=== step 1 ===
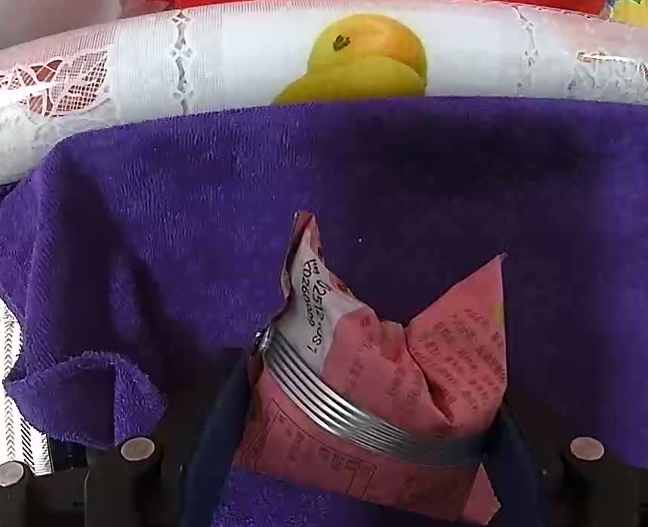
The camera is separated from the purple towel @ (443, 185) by 171 mm.
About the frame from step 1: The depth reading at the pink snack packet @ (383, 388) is 88 mm.
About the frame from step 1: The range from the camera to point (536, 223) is 178 mm.
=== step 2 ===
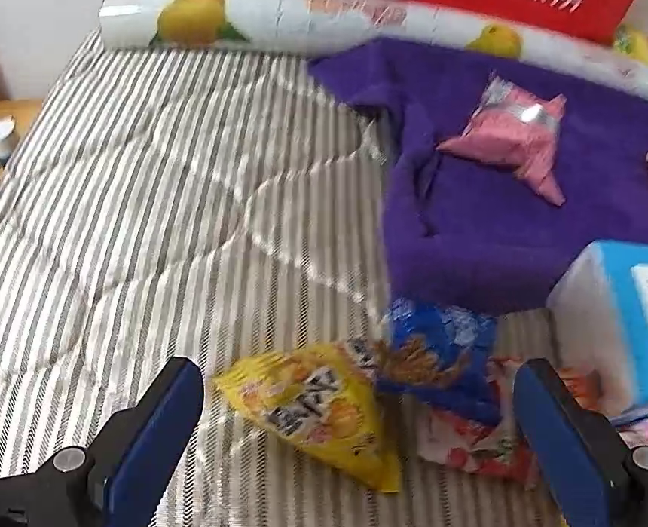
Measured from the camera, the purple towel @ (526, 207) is 289 mm away.
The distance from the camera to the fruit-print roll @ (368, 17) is 322 mm.
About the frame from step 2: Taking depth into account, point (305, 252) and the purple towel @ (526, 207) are 153 mm apart.
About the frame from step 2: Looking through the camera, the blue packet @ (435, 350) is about 192 mm away.
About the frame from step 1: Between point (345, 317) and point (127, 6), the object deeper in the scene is point (127, 6).
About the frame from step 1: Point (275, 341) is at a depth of 101 mm.
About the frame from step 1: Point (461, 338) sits 97 mm from the camera.
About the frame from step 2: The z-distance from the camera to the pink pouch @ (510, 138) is 271 mm.
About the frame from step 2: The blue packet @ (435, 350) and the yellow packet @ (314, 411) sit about 59 mm from each other.
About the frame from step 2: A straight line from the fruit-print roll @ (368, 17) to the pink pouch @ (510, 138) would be 149 mm long.
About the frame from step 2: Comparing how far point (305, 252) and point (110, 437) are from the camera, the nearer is point (110, 437).
